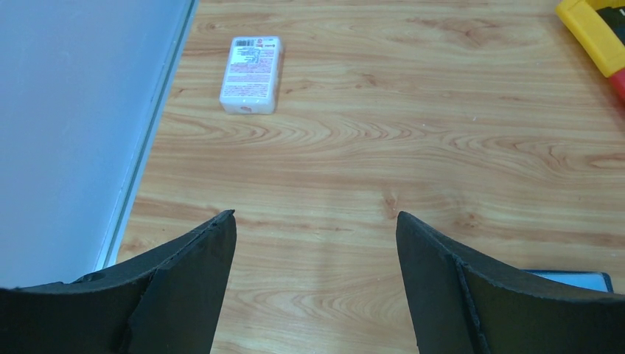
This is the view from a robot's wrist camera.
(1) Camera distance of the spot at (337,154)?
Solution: 403 mm
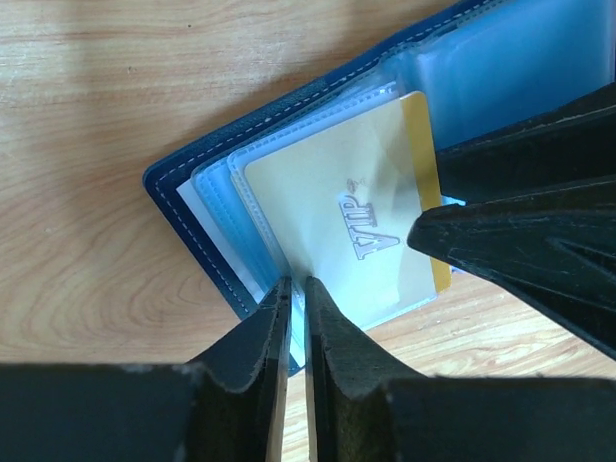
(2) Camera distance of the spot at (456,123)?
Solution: 133 mm
